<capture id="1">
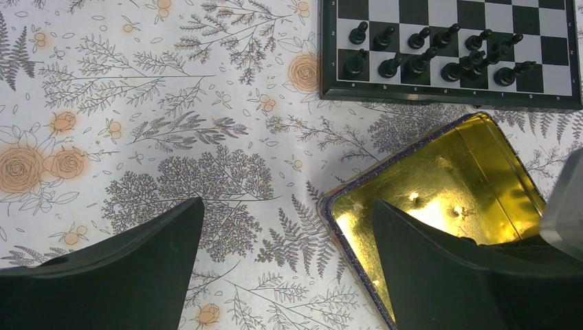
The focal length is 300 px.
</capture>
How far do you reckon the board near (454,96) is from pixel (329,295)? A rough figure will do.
0.23m
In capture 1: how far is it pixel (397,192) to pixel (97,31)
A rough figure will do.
0.33m
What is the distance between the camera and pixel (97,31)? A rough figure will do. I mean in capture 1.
0.28m
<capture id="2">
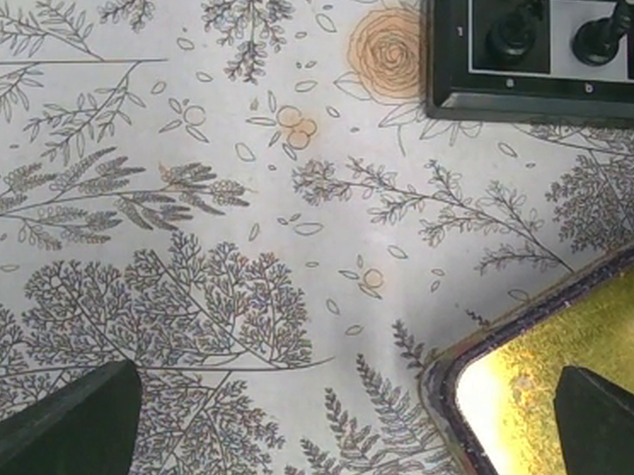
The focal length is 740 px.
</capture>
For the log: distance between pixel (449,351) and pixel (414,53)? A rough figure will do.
0.12m
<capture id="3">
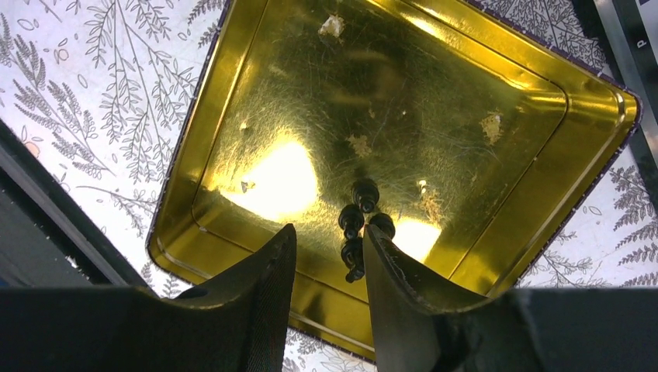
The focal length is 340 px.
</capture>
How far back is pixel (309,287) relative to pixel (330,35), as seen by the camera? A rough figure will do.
0.04m
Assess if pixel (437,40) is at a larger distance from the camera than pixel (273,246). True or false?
true
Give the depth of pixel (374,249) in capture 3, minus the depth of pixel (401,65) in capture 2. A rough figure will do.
-0.19m
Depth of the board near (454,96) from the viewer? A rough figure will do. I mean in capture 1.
0.30m
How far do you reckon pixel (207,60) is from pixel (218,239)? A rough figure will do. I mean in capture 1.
0.17m
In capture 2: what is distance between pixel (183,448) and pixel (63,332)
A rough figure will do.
0.06m
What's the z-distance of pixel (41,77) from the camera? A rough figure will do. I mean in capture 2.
0.29m
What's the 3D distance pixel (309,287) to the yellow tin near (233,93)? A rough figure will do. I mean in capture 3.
0.13m
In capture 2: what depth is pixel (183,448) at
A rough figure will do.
0.27m
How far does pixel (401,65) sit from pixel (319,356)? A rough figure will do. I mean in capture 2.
0.12m
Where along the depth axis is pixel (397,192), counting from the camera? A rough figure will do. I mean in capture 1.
0.29m
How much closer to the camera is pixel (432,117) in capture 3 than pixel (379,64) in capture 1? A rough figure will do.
0.10m
